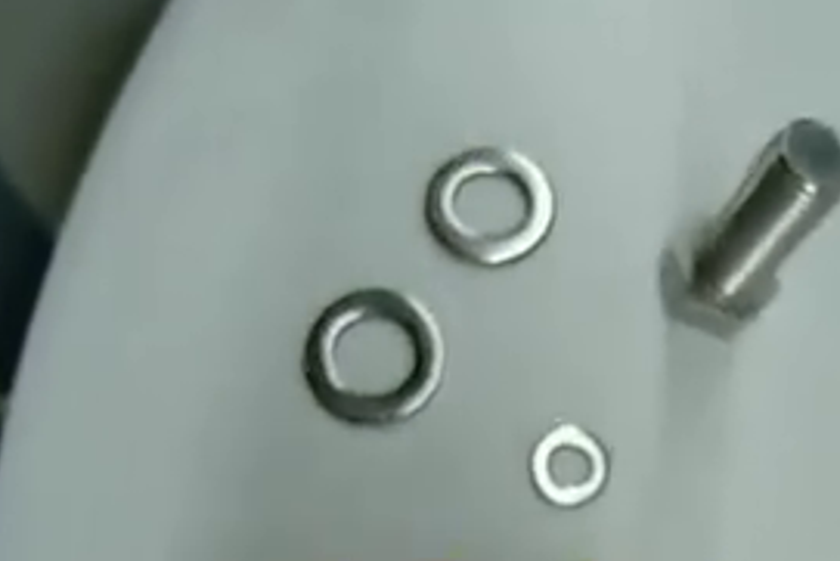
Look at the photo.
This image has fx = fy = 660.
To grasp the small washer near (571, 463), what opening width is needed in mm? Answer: 19 millimetres
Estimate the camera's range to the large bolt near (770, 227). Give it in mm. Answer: 128 millimetres
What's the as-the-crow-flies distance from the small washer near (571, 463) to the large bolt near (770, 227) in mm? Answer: 72 millimetres
